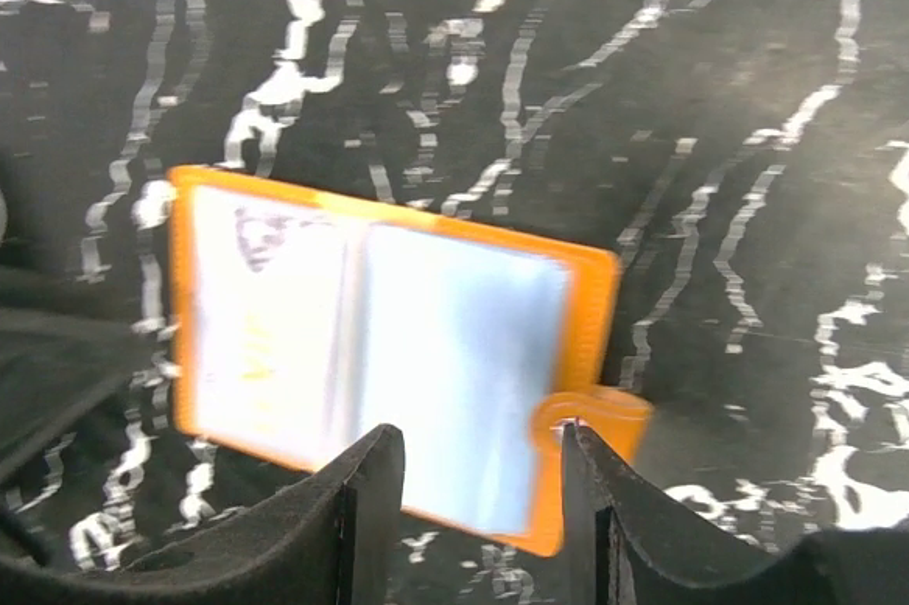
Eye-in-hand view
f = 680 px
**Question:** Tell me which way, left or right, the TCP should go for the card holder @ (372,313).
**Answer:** left

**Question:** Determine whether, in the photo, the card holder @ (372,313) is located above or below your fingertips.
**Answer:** above

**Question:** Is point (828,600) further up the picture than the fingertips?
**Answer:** no

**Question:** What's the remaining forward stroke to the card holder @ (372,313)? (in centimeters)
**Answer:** 7.0

